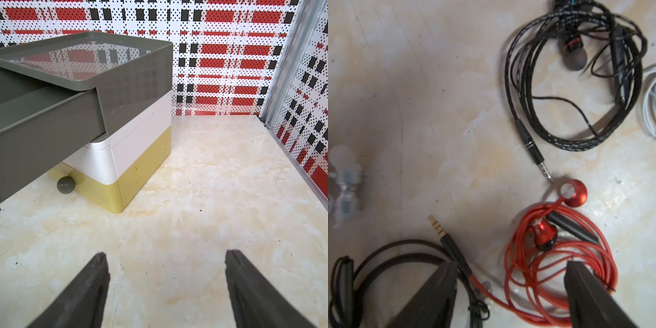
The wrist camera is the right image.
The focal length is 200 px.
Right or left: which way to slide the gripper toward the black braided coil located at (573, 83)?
Right.

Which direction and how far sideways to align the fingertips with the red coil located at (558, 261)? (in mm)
30 mm right.

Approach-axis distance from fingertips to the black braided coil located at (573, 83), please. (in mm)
72 mm.

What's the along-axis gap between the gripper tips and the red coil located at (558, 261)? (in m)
0.022 m.

